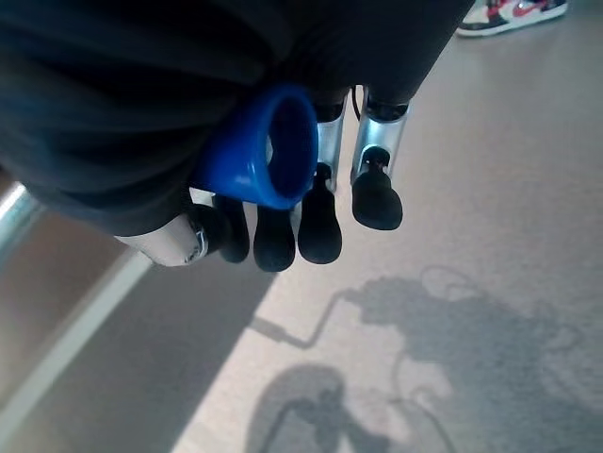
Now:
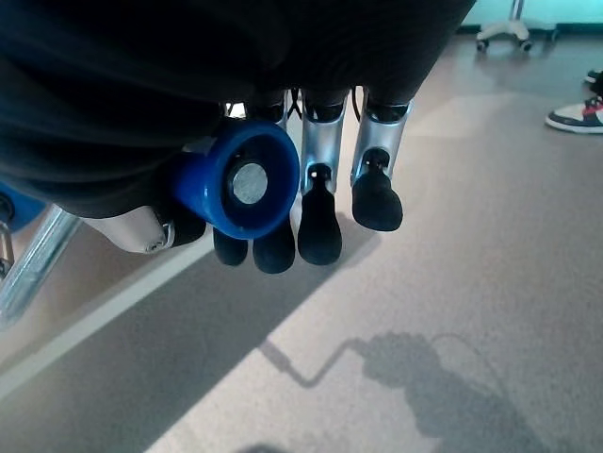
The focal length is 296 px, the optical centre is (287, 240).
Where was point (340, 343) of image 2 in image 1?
[330, 296]
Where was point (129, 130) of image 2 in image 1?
on the gripper
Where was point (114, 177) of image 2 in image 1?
on the gripper
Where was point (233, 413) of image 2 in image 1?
[243, 396]
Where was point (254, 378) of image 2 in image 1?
[254, 356]
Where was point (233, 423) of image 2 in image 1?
[246, 404]
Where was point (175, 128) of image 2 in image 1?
on the gripper
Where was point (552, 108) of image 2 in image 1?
hidden
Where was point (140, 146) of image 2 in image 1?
on the gripper
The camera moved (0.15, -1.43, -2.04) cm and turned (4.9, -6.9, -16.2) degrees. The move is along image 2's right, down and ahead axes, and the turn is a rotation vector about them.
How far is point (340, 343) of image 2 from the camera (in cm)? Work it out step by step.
Same point in image 1: (330, 296)
Lens distortion: small
Corrected for the turn = (330, 296) rotated by (-4.9, 6.9, 16.2) degrees = (346, 339)
Parallax in x = 346 - 340 = 6 px, too small to triangulate
Depth ≈ 50.3 cm
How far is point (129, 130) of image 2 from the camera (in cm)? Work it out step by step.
Same point in image 1: it moves with the camera, so can't triangulate
Depth ≈ 5.2 cm
